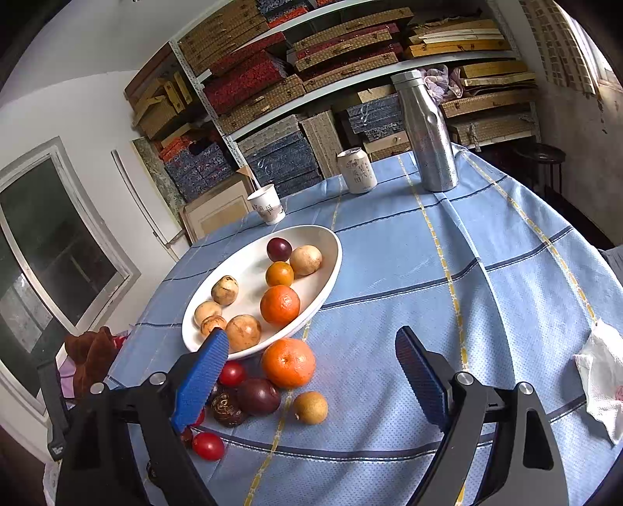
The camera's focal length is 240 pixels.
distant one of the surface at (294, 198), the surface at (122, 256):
The surface at (122, 256)
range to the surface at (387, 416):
5.7 inches
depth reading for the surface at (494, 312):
6.0 inches
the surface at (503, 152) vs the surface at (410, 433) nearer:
The surface at (410, 433)
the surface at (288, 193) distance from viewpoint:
57.2 inches
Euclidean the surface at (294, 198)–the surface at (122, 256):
50.5 inches
